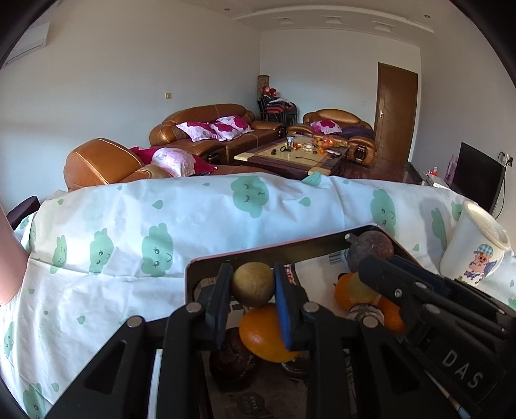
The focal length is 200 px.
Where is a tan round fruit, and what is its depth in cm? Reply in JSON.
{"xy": [253, 285], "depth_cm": 10.0}
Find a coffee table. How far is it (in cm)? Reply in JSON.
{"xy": [290, 154], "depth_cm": 160.6}
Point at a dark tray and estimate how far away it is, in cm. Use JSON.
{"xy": [274, 251], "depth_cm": 17.1}
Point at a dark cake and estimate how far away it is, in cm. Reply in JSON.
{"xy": [231, 358], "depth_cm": 10.3}
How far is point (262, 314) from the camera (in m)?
0.102
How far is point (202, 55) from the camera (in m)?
2.244
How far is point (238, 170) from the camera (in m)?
1.463
